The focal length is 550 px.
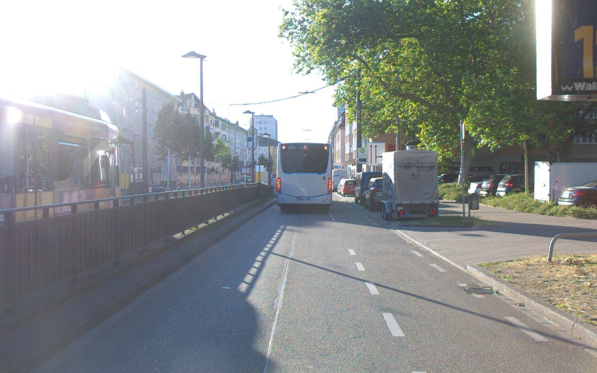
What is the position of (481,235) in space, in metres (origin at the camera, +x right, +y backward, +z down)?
(4.94, -14.81, 1.25)

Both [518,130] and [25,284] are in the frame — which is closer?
[25,284]

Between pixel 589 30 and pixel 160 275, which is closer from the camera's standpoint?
pixel 589 30

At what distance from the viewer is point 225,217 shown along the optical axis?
57.0 feet

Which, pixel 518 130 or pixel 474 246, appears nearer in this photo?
pixel 474 246

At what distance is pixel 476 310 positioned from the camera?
21.4ft

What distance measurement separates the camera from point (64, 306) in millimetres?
5961

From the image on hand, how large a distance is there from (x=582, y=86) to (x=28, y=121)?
963cm

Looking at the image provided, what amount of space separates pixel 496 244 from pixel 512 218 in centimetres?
761

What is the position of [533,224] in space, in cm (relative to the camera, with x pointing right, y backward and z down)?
(748, -1747, 116)

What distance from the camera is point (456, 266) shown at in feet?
32.8

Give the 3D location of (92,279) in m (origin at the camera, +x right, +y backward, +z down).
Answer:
(-2.55, -6.93, 1.10)

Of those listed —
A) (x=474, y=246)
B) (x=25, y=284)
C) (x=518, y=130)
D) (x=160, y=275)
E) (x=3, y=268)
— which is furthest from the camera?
(x=518, y=130)

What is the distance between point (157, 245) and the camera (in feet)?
33.1

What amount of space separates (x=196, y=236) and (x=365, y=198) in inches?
702

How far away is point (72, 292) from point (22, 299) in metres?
0.87

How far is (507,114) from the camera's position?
25655mm

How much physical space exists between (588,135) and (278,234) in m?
59.1

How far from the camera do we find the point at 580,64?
736cm

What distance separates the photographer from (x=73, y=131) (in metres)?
12.8

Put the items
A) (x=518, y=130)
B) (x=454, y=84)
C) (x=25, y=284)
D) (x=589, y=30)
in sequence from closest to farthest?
(x=25, y=284) → (x=589, y=30) → (x=518, y=130) → (x=454, y=84)

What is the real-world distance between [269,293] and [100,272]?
223 centimetres

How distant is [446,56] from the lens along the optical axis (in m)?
34.8
